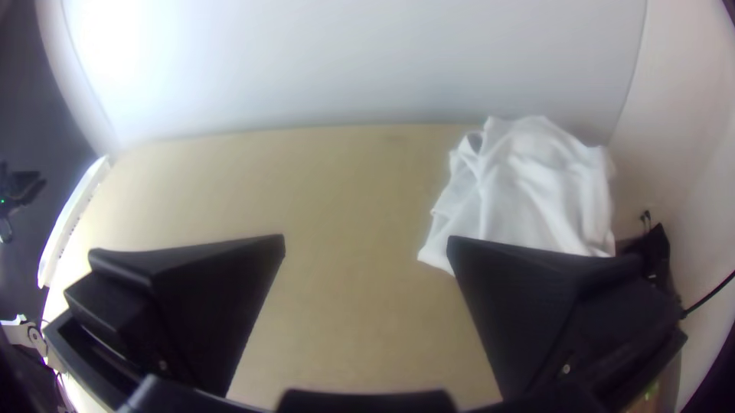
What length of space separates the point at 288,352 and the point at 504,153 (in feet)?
1.11

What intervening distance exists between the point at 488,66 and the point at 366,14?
0.26 metres

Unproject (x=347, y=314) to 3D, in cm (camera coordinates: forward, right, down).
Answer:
(24.4, -2.2, 14.4)

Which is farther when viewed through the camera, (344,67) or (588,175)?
(344,67)

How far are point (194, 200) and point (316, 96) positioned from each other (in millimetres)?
339

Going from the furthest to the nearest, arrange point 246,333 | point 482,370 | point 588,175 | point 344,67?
point 344,67 > point 588,175 > point 482,370 > point 246,333

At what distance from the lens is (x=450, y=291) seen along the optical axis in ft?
0.81

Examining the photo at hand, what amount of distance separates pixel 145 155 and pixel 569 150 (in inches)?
37.21

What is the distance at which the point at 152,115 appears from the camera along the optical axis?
65.6 cm

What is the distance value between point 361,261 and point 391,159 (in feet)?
0.55

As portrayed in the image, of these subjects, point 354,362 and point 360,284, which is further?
point 360,284

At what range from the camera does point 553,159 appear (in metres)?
0.27

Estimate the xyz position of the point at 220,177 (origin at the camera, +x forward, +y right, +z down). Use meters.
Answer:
(0.419, -0.264, 0.004)

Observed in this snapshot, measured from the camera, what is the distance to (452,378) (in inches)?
7.17

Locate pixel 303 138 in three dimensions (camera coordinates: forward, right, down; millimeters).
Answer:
(460, -116, -66)

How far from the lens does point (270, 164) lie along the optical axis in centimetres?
42.3

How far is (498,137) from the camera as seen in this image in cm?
31.6

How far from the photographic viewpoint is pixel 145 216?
0.38 meters

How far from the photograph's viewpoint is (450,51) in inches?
17.63

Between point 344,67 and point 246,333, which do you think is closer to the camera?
point 246,333

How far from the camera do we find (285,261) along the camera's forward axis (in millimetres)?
296

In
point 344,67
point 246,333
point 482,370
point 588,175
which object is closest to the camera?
point 246,333

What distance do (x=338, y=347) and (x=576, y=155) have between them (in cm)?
38.0
